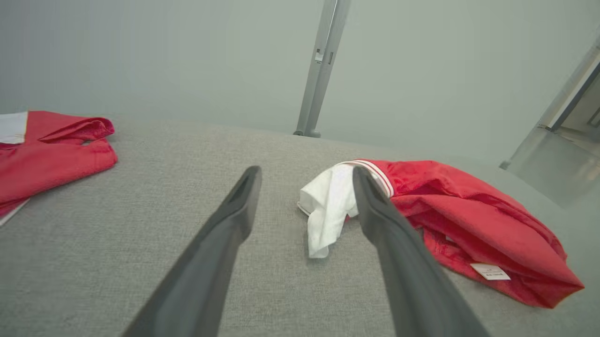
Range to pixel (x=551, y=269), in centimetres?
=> About 21.0 centimetres
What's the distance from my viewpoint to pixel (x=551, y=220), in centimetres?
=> About 40.1 centimetres
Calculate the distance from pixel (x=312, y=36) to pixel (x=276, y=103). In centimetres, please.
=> About 22.2 centimetres
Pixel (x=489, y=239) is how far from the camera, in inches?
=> About 9.2 inches
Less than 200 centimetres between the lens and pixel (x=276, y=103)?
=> Yep
